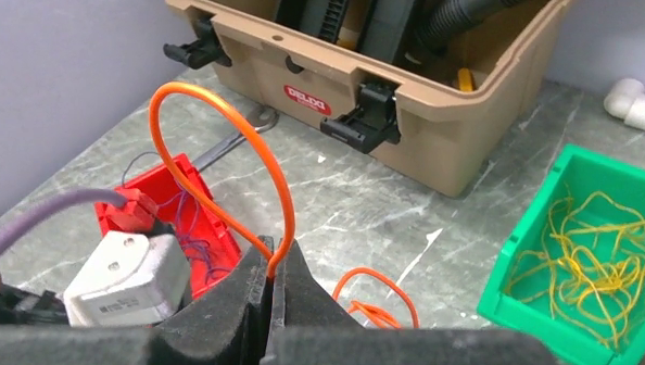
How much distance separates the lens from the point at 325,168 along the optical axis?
604 millimetres

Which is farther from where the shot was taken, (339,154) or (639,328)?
(339,154)

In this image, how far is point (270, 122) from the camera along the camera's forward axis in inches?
26.34

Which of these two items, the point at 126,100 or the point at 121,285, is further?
the point at 126,100

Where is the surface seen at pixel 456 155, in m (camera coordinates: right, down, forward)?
(0.131, -0.026, 0.471)

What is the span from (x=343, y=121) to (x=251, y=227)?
7.41 inches

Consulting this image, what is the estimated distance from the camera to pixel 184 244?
1.828 feet

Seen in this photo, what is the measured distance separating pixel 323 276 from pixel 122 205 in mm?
314

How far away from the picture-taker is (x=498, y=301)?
42.1cm

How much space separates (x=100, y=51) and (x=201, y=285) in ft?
1.353

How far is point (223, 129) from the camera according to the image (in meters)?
0.680

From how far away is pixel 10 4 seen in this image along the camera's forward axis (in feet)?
1.911

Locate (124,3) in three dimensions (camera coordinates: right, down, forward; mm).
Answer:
(-301, -271, 698)

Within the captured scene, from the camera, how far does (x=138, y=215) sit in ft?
0.750

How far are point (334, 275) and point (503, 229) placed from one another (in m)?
0.186

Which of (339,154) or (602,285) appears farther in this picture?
(339,154)

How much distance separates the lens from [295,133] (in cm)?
65.1

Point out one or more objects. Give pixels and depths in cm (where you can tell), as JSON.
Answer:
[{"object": "orange cable", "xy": [189, 88]}, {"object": "bin", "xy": [526, 238], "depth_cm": 42.4}]
